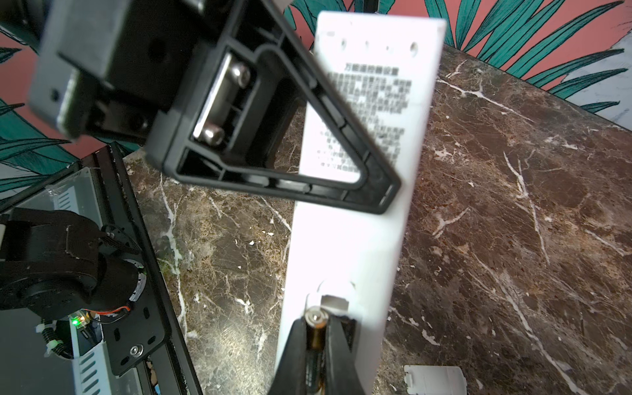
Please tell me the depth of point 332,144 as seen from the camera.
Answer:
Approximately 0.088 m.
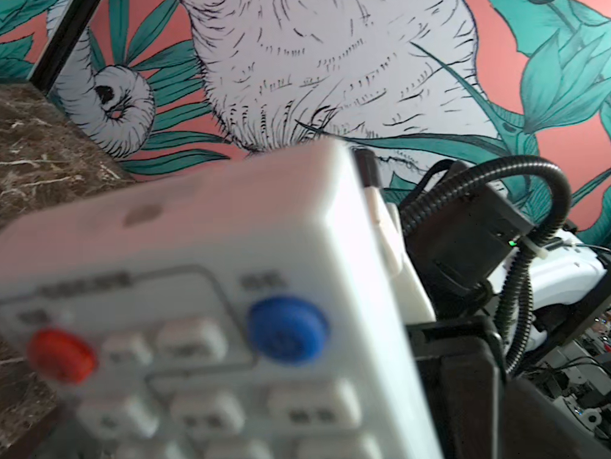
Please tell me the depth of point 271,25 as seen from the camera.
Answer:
Approximately 0.700 m.
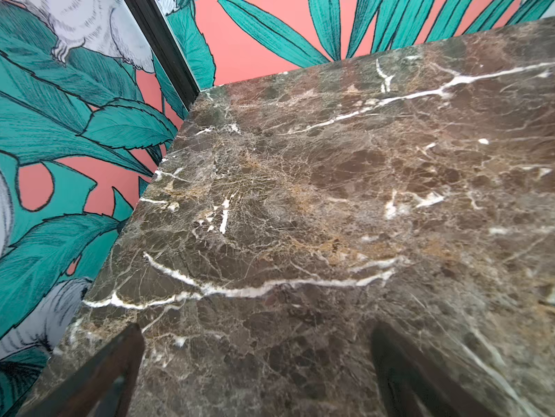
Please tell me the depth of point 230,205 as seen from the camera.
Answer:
Approximately 0.242 m.
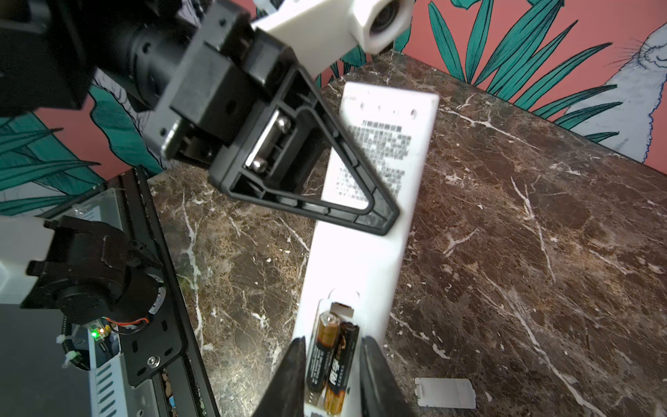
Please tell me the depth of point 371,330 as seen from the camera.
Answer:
Approximately 0.117 m.
